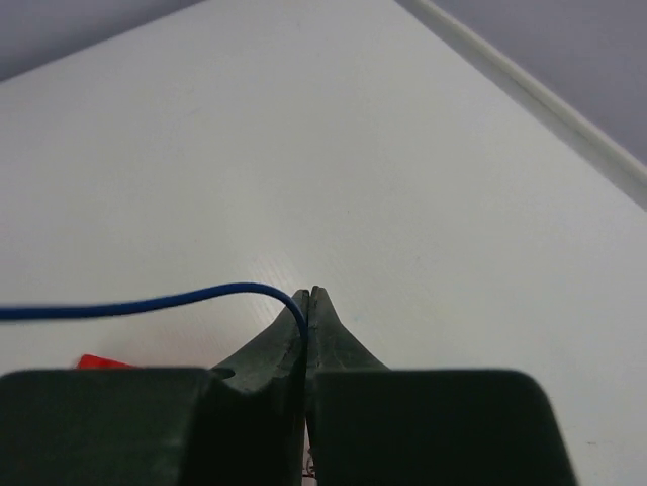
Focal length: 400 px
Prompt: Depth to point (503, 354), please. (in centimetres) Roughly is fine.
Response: Depth: 30 cm.

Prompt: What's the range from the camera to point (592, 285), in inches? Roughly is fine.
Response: Depth: 13 in.

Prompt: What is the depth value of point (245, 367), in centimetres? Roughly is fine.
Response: About 8 cm.

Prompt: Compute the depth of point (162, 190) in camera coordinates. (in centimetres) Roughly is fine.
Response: I'd say 39 cm.

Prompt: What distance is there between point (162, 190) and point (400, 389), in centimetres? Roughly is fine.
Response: The distance is about 40 cm.

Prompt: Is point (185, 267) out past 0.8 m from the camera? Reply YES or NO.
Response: NO

